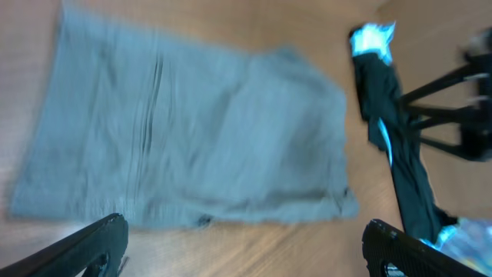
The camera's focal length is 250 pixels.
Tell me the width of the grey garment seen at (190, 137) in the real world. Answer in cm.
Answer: 27.1 cm.
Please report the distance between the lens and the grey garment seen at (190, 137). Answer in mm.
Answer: 339 mm.
